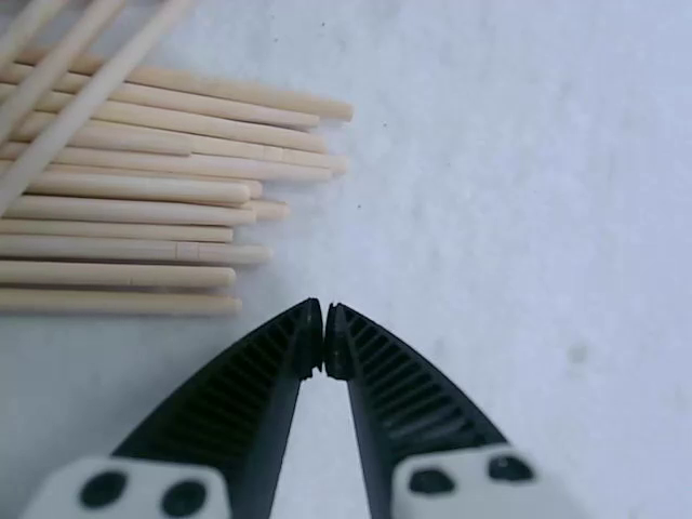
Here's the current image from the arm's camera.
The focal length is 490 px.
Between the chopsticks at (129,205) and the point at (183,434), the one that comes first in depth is the point at (183,434).
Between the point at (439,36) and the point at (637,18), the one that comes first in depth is the point at (439,36).
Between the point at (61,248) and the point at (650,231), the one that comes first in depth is the point at (61,248).
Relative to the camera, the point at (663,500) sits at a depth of 7.0 in.
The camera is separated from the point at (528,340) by 6.7 in.
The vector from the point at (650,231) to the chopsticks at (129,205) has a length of 7.3 in.
